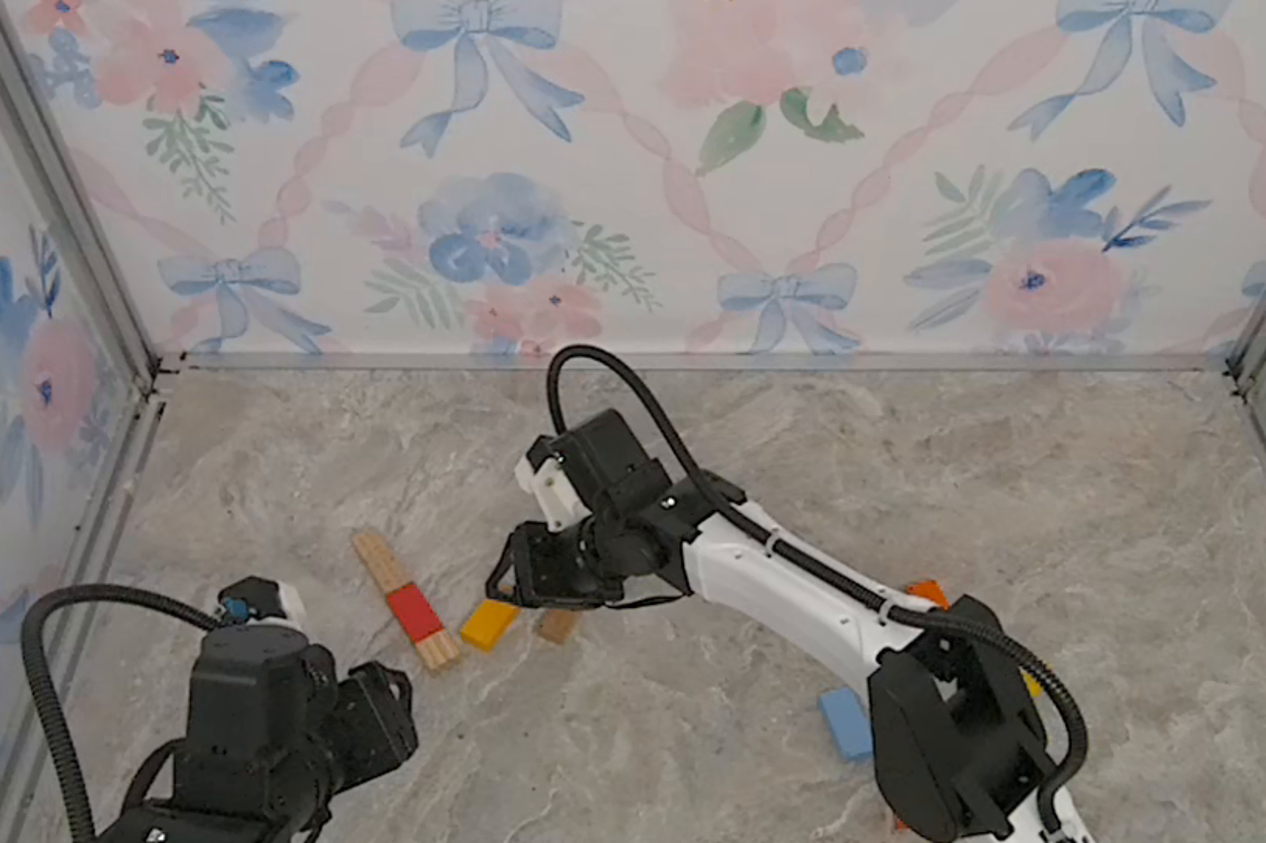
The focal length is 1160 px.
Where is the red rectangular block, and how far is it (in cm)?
(411, 607), 104.1 cm
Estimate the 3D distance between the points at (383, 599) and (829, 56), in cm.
61.7
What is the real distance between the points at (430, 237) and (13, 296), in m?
0.378
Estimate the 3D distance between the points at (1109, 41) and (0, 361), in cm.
100.2
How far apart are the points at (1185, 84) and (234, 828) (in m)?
0.975
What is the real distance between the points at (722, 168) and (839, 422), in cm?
28.3
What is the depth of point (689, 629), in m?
1.030
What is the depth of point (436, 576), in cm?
106.1
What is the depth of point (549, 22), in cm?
98.6
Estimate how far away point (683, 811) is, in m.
0.925
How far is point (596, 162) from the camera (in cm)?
108.6
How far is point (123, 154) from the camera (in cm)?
107.6
